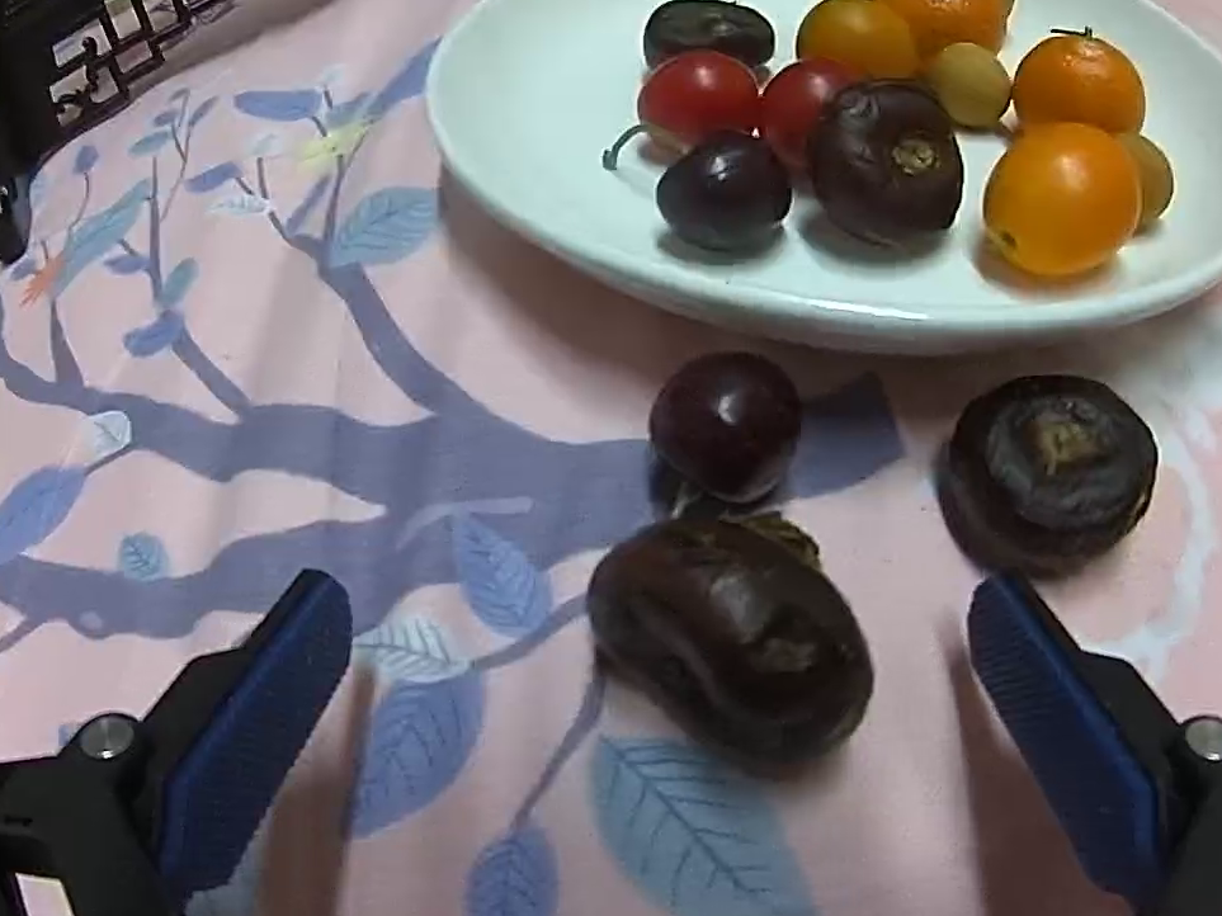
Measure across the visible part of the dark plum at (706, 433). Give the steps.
Real span ≈ 2.7 cm
Edges: (649, 433), (801, 433)
Apparent span = 801 − 649 = 152 px
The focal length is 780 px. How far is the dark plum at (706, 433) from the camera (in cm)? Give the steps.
Depth = focal length × real span / apparent span = 780 × 2.7 / 152 = 13.9 cm
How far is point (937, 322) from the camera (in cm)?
12.6
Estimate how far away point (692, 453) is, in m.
0.132
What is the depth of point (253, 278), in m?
0.212
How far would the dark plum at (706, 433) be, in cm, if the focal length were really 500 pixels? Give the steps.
Depth = focal length × real span / apparent span = 500 × 2.7 / 152 = 8.9 cm
